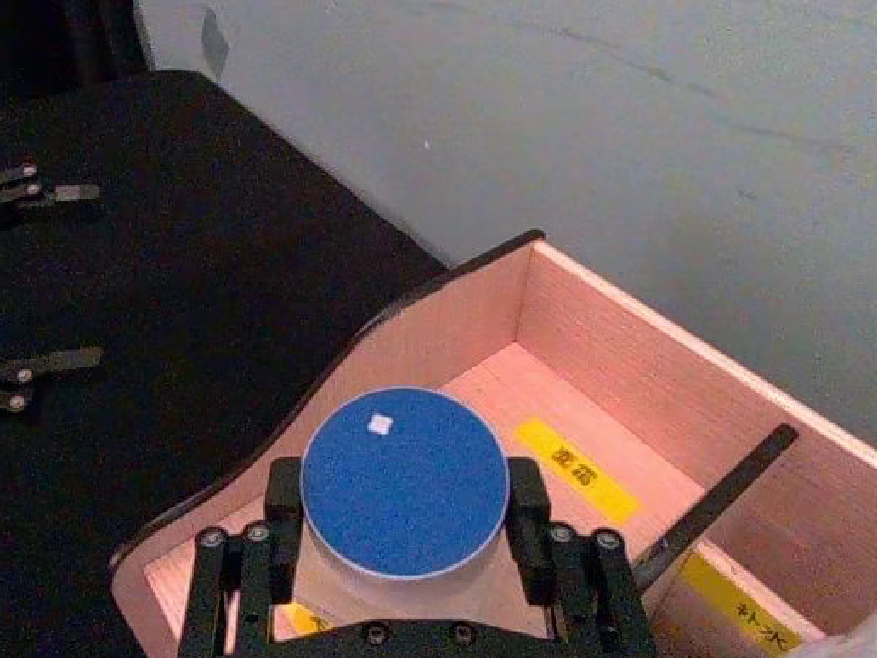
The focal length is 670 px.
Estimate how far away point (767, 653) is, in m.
0.17
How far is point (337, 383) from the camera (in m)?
0.23
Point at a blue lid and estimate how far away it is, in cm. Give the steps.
Position in the image: (403, 482)
Edge pixels: (301, 489), (508, 478)
Size in the image = √((508 - 301)² + (489 - 478)²) = 207 px
Actual size ≈ 4.6 cm
Distance from the camera = focal length · actual size / size in the image = 670 · 4.6 / 207 = 14.9 cm
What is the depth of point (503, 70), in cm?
35.9
